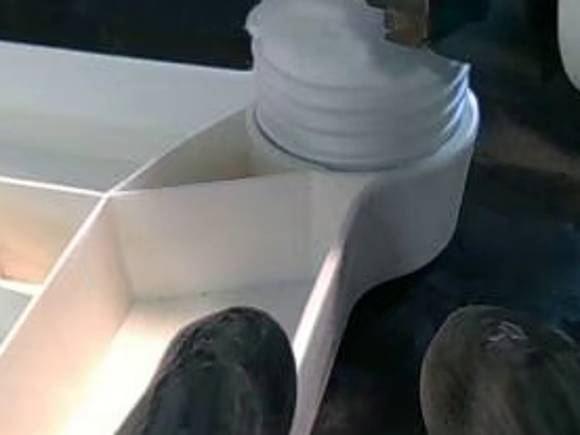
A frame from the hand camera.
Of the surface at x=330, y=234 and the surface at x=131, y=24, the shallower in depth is the surface at x=330, y=234.
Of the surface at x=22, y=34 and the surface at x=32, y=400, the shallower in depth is the surface at x=32, y=400.
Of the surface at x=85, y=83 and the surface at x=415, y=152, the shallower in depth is the surface at x=415, y=152.
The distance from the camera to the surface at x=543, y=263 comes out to 19.9 centimetres.
